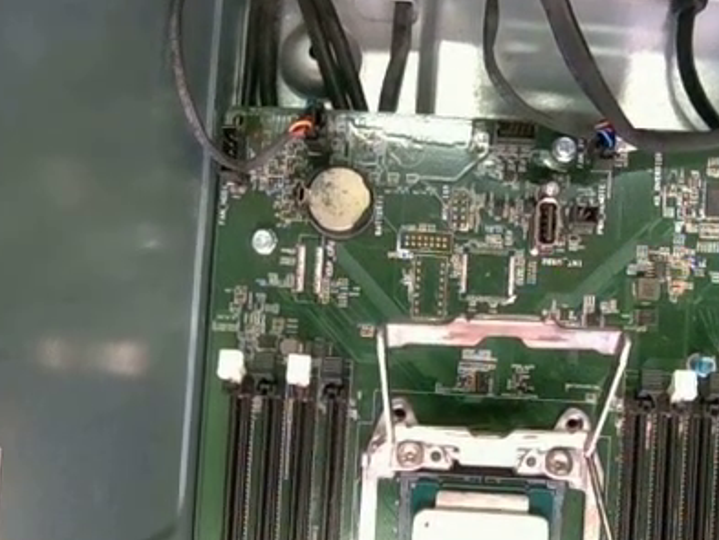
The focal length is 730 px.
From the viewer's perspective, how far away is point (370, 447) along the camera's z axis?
0.22m

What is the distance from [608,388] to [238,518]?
0.12 metres

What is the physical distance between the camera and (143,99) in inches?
7.64

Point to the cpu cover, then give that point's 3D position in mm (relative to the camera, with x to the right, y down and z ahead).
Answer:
[498,328], at (44, 19, 226)

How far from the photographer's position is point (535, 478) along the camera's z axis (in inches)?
8.49

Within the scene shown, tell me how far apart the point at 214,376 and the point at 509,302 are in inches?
3.81

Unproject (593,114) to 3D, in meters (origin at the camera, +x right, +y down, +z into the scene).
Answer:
(0.080, -0.053, 0.244)

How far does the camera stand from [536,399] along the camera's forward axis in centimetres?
22.3

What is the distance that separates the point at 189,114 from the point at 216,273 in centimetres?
5.4

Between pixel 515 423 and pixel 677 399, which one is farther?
pixel 515 423

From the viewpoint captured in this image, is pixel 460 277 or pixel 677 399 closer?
pixel 677 399

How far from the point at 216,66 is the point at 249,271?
66mm

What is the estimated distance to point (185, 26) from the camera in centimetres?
21.8

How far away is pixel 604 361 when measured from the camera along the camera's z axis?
0.725ft

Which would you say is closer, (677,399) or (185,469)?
(677,399)

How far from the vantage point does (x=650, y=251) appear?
0.737 ft

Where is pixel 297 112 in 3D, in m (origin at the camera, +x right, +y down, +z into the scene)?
(-0.019, -0.050, 0.244)

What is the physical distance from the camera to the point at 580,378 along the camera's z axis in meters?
0.22
